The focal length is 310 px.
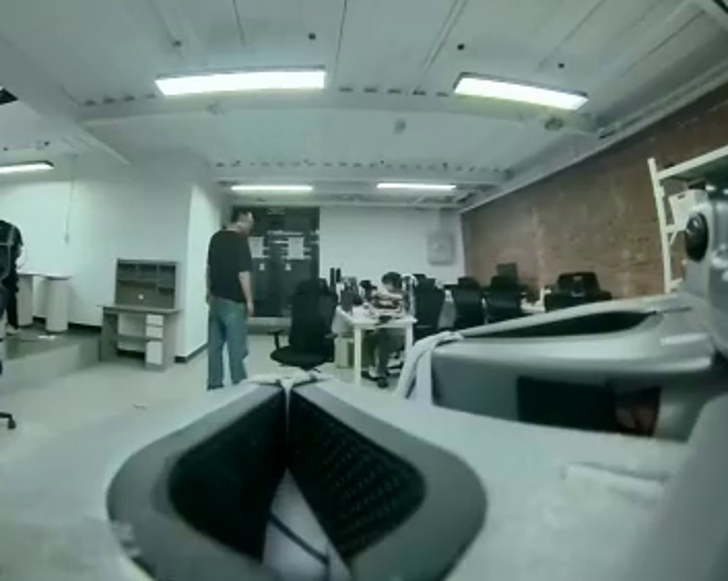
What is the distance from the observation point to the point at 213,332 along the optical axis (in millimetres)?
2521

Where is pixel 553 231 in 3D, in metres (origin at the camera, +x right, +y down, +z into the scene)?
(2.772, -0.738, 4.360)

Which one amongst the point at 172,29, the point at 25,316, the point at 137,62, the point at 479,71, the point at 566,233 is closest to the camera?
the point at 172,29

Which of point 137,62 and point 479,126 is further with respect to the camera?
point 479,126

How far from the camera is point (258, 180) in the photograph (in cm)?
422.5

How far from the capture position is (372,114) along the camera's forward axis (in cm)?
265.7

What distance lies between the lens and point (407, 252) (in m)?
5.357

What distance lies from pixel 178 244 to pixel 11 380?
2346 mm

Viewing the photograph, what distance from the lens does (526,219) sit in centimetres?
477.4

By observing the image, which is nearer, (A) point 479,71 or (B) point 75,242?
(A) point 479,71

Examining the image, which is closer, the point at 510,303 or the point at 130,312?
the point at 130,312

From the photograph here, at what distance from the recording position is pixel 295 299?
3145mm

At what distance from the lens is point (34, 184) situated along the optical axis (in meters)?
2.704

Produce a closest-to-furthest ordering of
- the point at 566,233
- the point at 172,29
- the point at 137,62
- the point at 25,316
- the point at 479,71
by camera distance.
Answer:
the point at 172,29 → the point at 137,62 → the point at 479,71 → the point at 25,316 → the point at 566,233

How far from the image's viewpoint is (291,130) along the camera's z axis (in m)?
3.184

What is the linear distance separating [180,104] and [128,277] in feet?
7.454

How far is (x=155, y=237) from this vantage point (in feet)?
10.612

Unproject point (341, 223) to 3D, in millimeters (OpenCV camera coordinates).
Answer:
(-354, -1104, 5108)

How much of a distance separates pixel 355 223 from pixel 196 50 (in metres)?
3.762

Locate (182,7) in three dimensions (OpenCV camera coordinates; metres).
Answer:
(-1.029, -1.737, 1.180)

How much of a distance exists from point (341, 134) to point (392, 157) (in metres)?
1.070

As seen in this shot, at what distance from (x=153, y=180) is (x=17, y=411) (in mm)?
3055

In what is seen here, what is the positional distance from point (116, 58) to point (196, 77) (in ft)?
3.042
